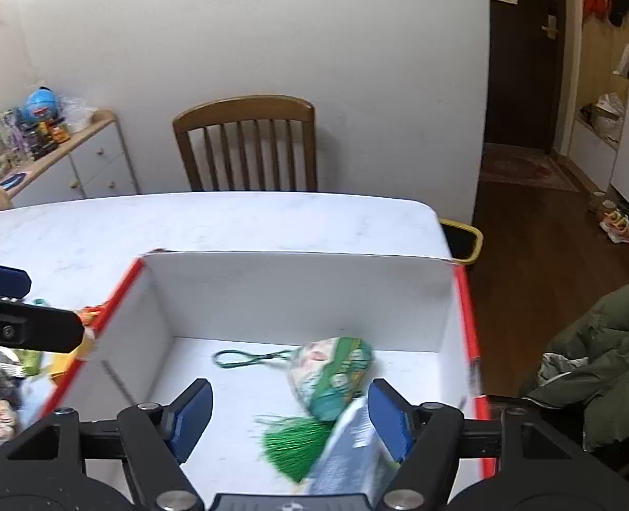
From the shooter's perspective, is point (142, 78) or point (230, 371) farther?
point (142, 78)

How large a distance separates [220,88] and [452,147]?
0.793 metres

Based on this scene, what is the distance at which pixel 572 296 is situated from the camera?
4.687ft

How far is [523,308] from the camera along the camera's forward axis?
1.404 metres

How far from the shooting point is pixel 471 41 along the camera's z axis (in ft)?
3.262

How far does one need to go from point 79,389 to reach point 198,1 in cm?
120.0

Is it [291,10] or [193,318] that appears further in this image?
[291,10]

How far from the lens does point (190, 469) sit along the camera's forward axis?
26.9 centimetres

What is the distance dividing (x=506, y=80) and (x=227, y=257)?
281.8 centimetres

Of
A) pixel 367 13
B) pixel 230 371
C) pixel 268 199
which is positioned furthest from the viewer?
pixel 367 13

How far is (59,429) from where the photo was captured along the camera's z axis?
0.067m

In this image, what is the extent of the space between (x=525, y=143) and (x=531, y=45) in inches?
30.85

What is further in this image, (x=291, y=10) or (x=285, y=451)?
(x=291, y=10)

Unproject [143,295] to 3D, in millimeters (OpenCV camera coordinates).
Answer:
(-155, 34, 326)

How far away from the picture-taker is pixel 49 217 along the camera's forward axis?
0.676 m

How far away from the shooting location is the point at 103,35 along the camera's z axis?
3.456 feet

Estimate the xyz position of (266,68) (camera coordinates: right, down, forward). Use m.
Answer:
(-0.142, -0.599, 1.128)

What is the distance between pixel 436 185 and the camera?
4.328 feet

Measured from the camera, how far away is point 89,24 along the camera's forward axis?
1.023 metres

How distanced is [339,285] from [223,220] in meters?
0.312

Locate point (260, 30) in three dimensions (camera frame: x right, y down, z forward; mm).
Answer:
(-156, -704, 1051)

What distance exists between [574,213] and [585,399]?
6.279ft

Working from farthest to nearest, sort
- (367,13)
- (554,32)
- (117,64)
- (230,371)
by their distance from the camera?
(554,32) → (117,64) → (367,13) → (230,371)
